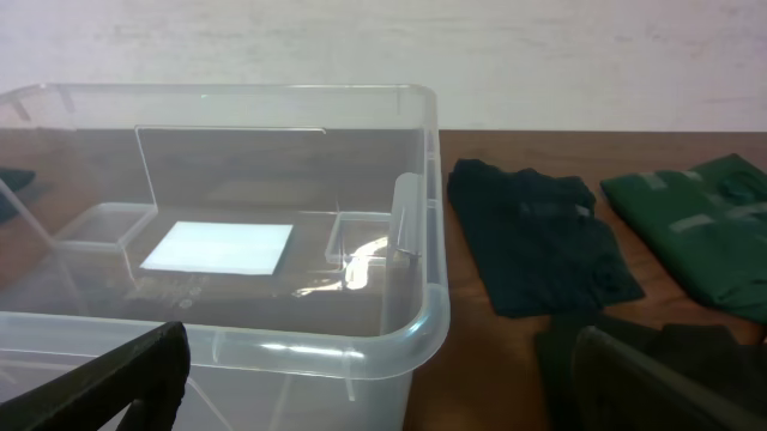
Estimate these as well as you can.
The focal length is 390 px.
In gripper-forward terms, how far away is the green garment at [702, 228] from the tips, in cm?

Roughly 22.2 centimeters.

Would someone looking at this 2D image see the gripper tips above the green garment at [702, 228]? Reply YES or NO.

NO.

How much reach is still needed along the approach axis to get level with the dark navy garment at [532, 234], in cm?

Roughly 23.2 centimeters.

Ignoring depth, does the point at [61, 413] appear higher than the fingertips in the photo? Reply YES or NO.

NO.

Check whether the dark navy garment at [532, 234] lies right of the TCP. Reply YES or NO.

YES.

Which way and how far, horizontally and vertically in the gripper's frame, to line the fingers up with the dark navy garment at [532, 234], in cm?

Right: 13.2 centimeters / down: 8.6 centimeters.

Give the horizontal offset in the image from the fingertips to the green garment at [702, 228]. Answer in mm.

Right: 272 millimeters.

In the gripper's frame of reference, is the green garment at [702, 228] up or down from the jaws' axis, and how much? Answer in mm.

Down: 75 millimeters.

